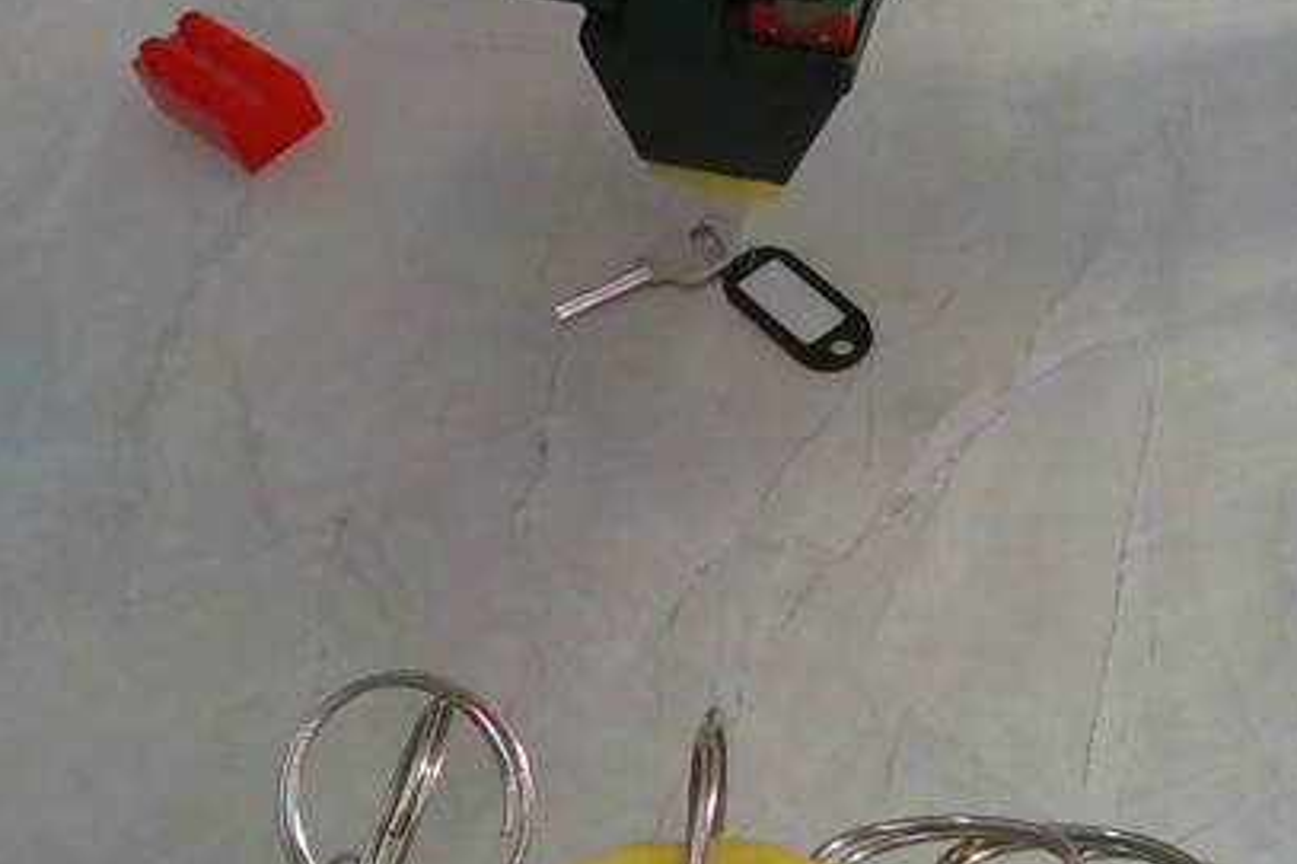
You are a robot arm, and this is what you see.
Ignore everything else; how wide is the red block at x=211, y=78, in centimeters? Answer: Best guess: 3.4 centimeters.
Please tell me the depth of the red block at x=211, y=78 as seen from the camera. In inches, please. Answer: 15.9 inches or so.
